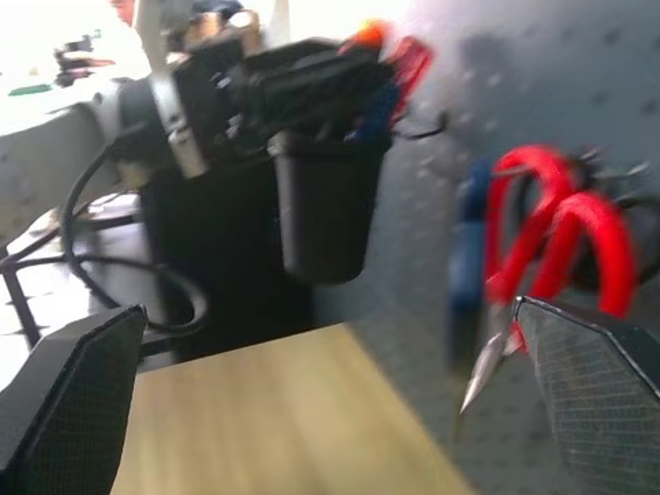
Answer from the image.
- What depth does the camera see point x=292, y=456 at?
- 45.1 cm, roughly.
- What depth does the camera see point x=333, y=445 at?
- 46.0 cm, roughly.
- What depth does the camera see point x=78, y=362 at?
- 7.2 cm, roughly.
